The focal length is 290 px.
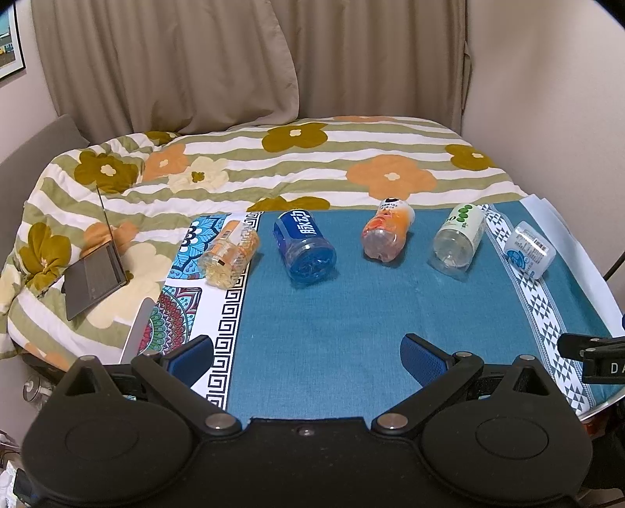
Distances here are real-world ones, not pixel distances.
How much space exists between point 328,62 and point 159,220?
1.063 metres

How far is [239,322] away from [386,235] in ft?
0.709

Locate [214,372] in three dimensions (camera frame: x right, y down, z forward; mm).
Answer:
(-105, 116, 310)

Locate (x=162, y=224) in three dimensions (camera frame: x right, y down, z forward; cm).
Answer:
(-45.1, -14.6, 82.7)

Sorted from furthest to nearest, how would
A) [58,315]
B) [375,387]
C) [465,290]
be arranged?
[58,315] → [465,290] → [375,387]

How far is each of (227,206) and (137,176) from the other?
23.69 inches

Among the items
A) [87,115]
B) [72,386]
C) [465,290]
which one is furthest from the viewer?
[87,115]

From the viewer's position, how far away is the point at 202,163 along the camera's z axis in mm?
1052

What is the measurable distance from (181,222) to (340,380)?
2.349 feet

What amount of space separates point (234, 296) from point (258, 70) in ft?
3.905

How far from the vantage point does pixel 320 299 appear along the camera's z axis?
0.370 m

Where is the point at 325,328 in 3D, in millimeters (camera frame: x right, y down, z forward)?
(22, 67, 341)

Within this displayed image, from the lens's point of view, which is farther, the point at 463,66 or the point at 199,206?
the point at 463,66

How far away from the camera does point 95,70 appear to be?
3.032 feet

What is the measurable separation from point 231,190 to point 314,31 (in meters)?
0.893

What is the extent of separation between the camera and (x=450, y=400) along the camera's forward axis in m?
0.069

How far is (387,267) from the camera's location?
0.394m

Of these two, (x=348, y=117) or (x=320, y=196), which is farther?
(x=348, y=117)

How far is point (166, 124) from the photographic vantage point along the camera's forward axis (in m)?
1.331

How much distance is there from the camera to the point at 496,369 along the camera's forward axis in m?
0.085

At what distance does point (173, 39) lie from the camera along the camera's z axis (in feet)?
3.162

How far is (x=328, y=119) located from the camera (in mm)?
1238

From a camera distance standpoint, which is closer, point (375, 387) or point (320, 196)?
point (375, 387)
